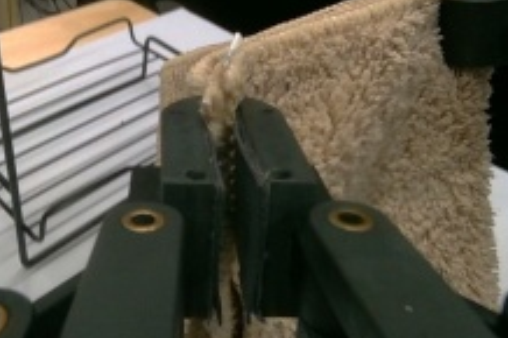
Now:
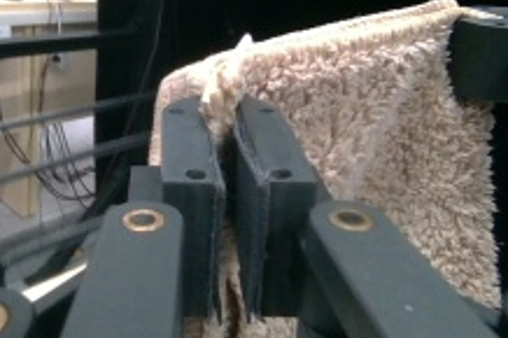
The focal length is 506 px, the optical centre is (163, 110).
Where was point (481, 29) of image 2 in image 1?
moved
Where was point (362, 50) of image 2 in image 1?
moved
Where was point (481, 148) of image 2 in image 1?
moved
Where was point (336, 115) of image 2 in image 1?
moved
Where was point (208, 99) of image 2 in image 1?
moved
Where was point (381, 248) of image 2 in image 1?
on the gripper
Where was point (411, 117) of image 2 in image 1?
moved
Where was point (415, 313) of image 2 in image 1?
on the gripper
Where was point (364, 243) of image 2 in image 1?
on the gripper
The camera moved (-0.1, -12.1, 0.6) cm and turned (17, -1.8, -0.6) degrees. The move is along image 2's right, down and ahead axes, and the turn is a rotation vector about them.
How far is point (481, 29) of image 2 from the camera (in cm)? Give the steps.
Same point in image 1: it moved, so can't triangulate
Depth ≈ 14.6 cm
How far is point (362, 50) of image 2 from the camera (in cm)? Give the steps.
Same point in image 1: it moved, so can't triangulate
Depth ≈ 14.0 cm
